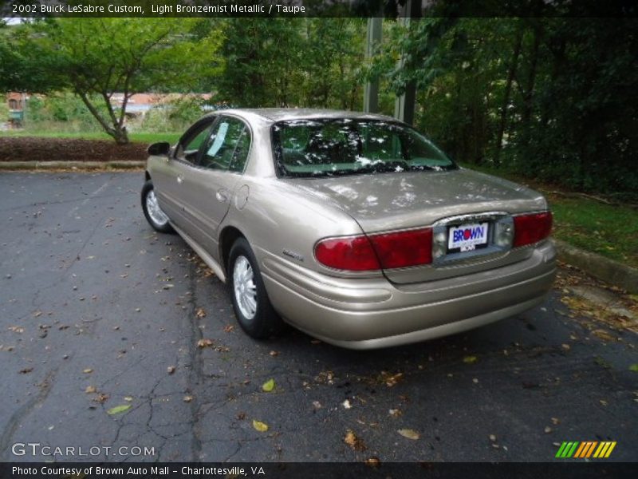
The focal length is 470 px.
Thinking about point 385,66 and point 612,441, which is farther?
point 385,66

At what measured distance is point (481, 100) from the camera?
37.0ft

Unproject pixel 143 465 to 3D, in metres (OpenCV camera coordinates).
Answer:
(-0.82, 1.05, 2.18)

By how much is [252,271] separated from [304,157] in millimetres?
850

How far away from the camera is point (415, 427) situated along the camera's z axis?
2422mm

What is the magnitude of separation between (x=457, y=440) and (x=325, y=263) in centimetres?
110

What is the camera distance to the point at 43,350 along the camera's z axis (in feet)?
10.3

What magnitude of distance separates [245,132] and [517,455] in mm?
2695

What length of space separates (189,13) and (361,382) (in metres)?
10.7

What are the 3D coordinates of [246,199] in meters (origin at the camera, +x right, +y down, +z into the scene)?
(-0.48, -0.26, 3.10)

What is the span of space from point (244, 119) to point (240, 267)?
117 centimetres

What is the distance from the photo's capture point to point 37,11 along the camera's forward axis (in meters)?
9.17

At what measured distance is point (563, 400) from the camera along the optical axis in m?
2.63

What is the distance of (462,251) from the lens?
8.40 ft

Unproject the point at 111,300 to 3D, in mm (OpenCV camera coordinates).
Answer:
(-1738, 510, 3908)

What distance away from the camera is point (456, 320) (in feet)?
8.46

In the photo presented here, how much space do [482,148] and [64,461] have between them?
444 inches

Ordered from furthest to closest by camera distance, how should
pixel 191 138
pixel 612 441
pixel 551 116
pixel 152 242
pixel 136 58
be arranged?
pixel 136 58, pixel 551 116, pixel 152 242, pixel 191 138, pixel 612 441

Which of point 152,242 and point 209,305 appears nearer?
point 209,305

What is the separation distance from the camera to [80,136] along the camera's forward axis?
1543 cm

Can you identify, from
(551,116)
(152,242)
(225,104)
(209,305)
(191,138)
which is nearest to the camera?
(209,305)

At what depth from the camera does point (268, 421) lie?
2.45 m

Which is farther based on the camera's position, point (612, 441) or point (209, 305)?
point (209, 305)
